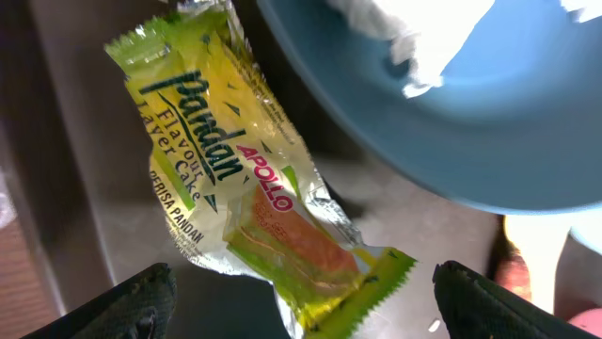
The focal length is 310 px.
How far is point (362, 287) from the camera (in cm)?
10.6
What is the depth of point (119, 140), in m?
0.111
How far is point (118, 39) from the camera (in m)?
0.104
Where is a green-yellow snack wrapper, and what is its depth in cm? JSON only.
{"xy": [260, 226], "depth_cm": 11.0}
